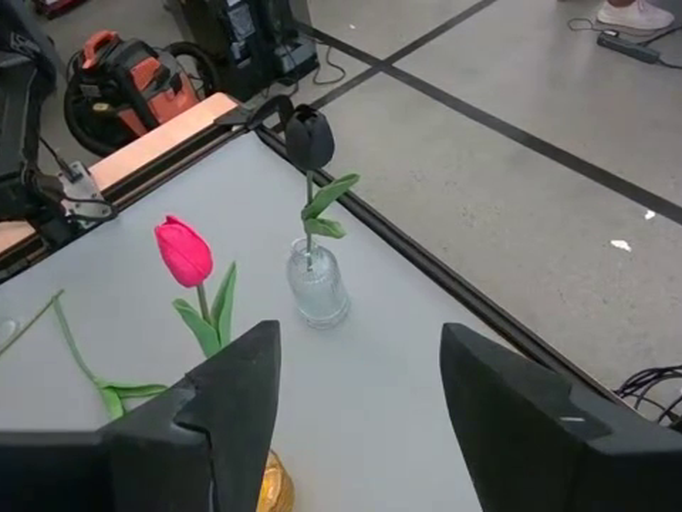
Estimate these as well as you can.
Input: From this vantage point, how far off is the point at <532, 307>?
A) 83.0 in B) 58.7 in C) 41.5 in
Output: B
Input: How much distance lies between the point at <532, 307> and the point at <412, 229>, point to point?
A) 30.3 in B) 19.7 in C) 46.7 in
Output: B
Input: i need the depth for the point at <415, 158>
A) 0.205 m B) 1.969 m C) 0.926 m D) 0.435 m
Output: B
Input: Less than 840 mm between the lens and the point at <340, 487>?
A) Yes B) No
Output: A
